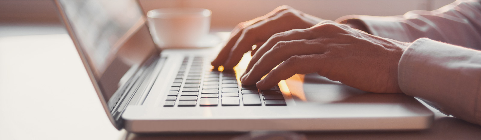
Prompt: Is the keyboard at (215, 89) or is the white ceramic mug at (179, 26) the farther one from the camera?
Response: the white ceramic mug

